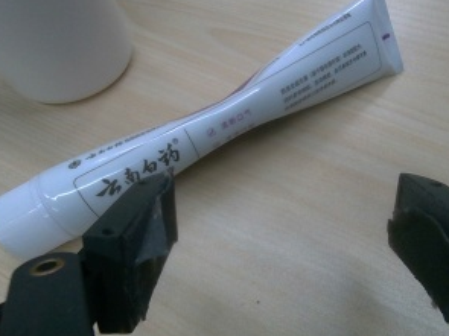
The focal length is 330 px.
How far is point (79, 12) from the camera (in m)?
0.15
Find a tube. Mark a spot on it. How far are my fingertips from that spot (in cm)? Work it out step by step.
Where the fingertips would meet: at (279, 189), depth: about 11.2 cm
Tube: at (344, 55), depth: about 15.3 cm
Forward = object depth - fingertip depth = 15.3 - 11.2 = 4.1 cm
Right of the fingertips: about 3.3 cm
Down from the fingertips: about -6.0 cm
Straight-line distance = sqrt(forward^2 + right^2 + down^2) = sqrt(4.1^2 + 3.3^2 + (-6.0)^2) = 8.0 cm
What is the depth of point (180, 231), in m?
0.14
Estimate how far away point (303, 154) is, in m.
0.16
